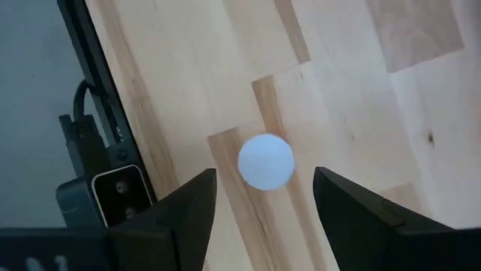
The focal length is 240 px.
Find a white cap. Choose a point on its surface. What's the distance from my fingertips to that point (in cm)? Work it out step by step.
Where the fingertips would meet: pixel (265, 178), depth ≈ 10.9 cm
White cap: pixel (267, 161), depth ≈ 11.3 cm
Forward = object depth − fingertip depth = 11.3 − 10.9 = 0.4 cm
Right of the fingertips ≈ 0.1 cm
Down from the fingertips ≈ -0.7 cm
Total distance = √(forward² + right² + down²) = √(0.4² + 0.1² + (-0.7)²) = 0.8 cm
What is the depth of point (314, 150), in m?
0.17
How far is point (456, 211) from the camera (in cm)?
15.8
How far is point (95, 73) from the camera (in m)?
0.18
